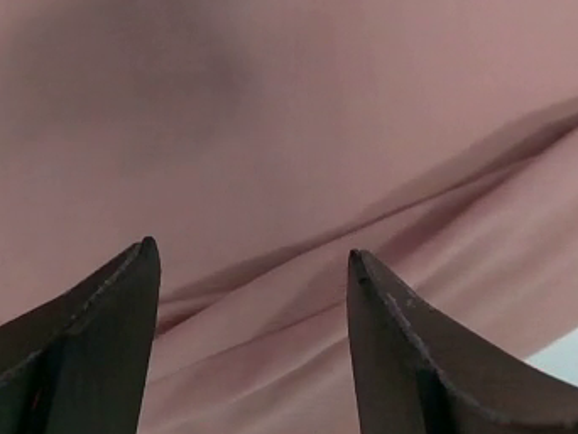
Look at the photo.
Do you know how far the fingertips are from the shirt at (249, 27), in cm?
8.7 cm

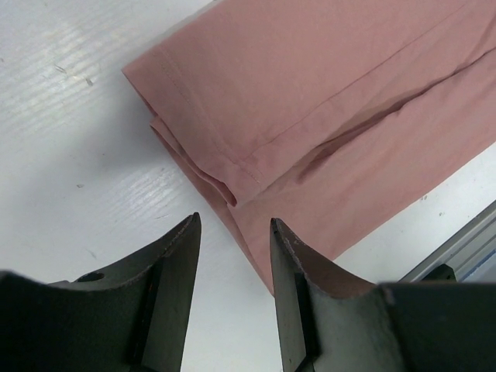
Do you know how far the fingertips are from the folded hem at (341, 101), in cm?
14.0 cm

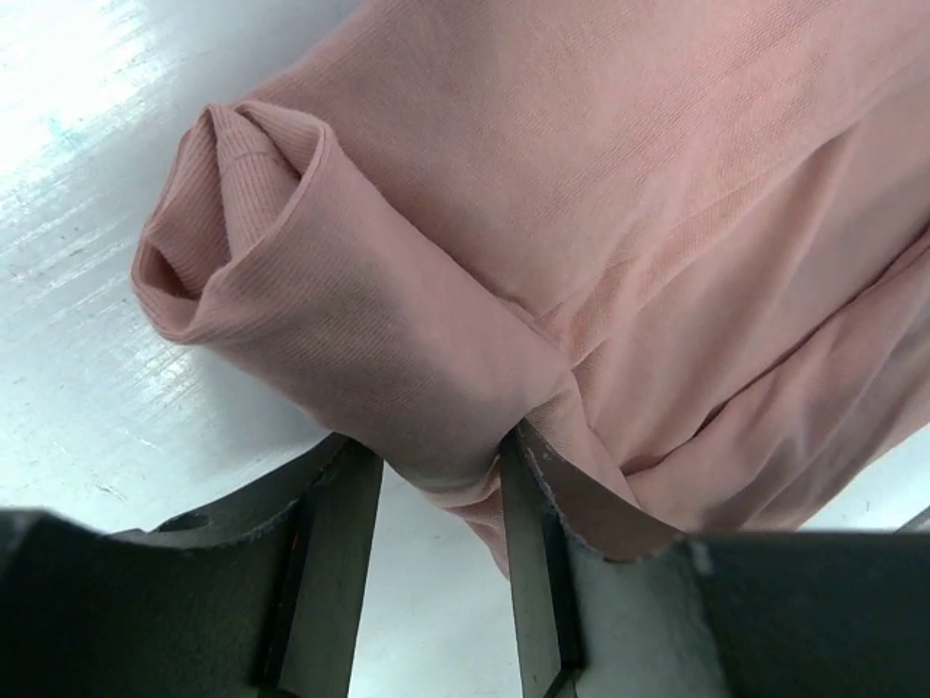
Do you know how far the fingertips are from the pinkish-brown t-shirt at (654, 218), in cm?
7.5 cm

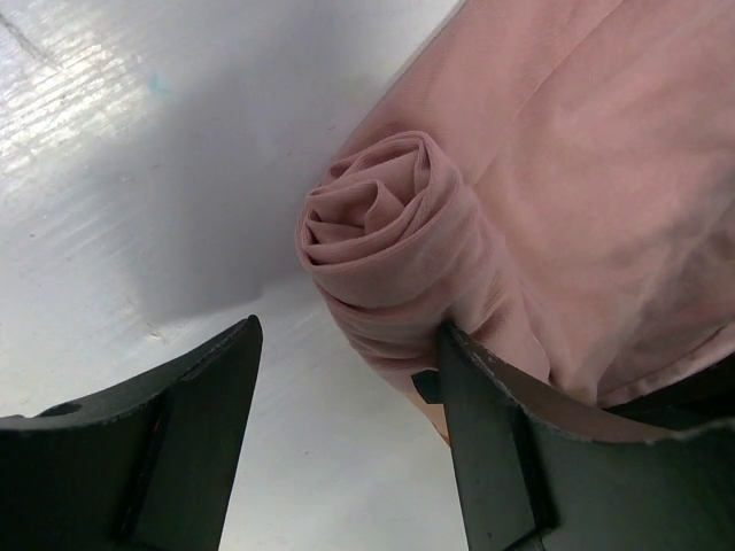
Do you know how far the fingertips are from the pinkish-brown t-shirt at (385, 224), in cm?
4.1 cm

